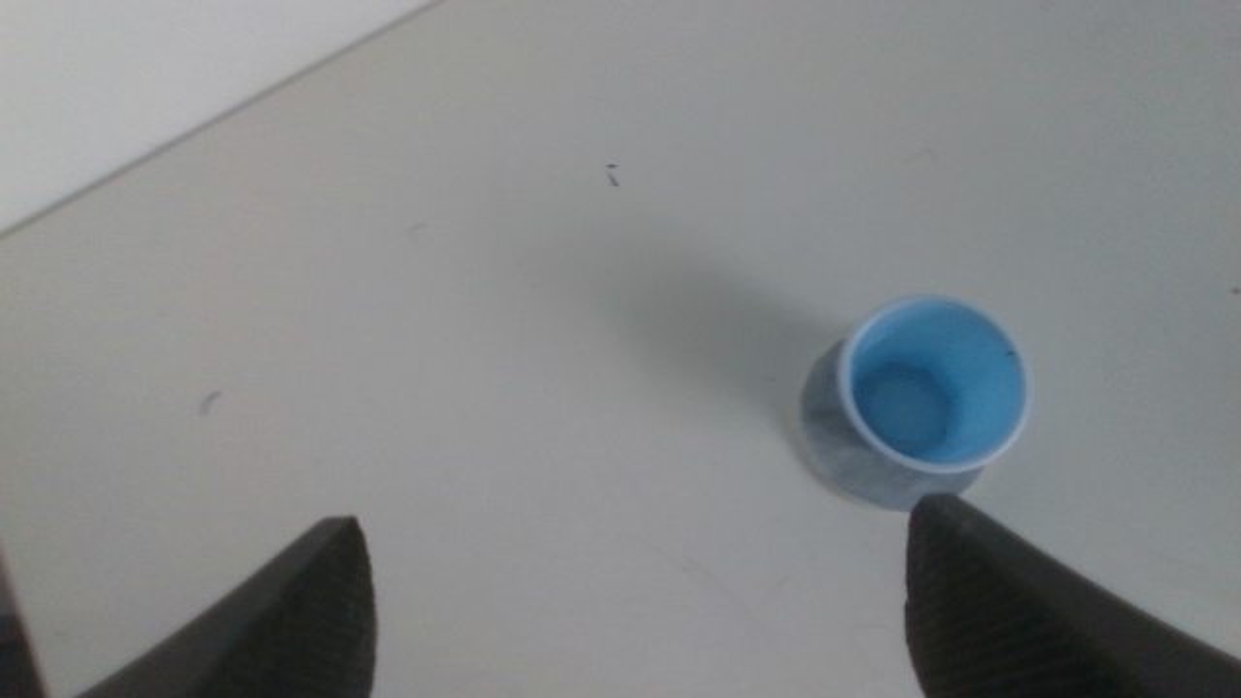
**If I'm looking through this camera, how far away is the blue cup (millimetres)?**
423

